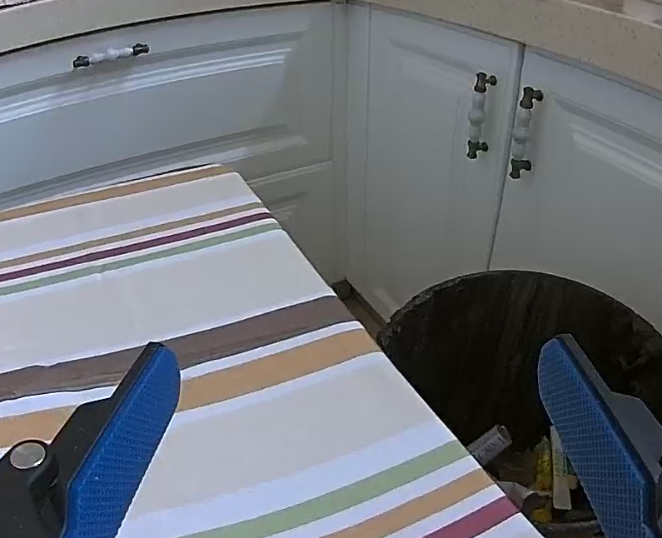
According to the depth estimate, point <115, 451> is 0.083 m from the camera.
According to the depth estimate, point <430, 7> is 0.626 m from the camera.
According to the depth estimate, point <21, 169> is 0.696 m from the camera.
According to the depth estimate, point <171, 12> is 0.676 m from the camera.
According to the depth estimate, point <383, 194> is 0.929 m from the camera.
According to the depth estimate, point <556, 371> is 0.106 m from the camera.
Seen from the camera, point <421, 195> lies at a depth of 0.824 m.
